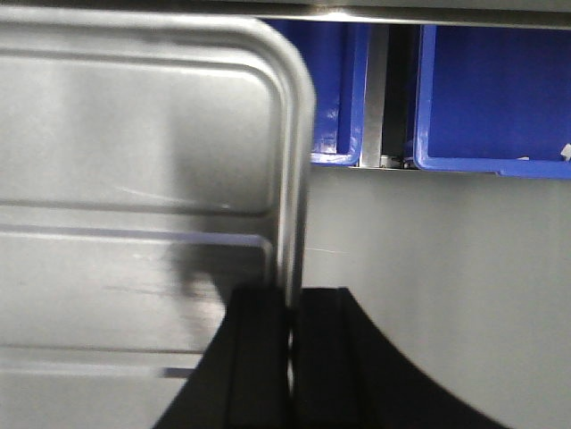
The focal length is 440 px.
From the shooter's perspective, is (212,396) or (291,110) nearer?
(212,396)

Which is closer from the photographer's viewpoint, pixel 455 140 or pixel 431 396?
pixel 431 396

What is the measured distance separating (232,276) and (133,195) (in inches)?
1.37

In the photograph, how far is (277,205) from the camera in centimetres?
11.9

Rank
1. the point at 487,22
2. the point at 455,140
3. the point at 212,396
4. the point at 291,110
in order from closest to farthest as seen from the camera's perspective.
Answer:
the point at 212,396, the point at 291,110, the point at 487,22, the point at 455,140

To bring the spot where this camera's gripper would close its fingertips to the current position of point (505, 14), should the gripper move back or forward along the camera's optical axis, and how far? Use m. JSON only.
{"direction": "forward", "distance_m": 0.251}

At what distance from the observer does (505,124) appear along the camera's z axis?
78.3 centimetres

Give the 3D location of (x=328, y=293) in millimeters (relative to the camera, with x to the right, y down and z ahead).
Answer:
(10, 21, 101)

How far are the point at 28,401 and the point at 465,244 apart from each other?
2.919 ft

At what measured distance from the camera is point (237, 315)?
8.7cm

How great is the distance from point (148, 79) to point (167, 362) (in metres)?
0.08

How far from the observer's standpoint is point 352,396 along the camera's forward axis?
0.251 ft

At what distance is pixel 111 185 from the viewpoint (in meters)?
0.12

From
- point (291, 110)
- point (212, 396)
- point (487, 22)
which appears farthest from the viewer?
point (487, 22)

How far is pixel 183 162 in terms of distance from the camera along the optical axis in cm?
11.9

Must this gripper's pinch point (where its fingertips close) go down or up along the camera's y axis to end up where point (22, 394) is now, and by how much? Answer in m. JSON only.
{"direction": "down", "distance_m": 0.030}

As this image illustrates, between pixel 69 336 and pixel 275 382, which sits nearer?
pixel 275 382

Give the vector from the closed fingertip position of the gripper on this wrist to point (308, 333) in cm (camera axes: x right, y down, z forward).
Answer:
(0.5, 0.1, -1.8)

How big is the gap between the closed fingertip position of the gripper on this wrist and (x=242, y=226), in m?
0.03

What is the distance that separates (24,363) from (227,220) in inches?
2.99

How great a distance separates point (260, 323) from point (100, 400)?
3.23 inches

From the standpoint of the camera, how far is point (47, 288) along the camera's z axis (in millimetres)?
127

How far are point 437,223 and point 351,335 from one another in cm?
86.4

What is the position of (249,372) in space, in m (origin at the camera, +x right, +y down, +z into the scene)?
(-0.006, 0.028, 0.072)

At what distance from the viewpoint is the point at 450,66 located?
77.1 centimetres

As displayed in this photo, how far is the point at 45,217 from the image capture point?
0.12 m

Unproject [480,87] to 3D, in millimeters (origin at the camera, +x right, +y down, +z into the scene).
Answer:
(340, -196, 774)
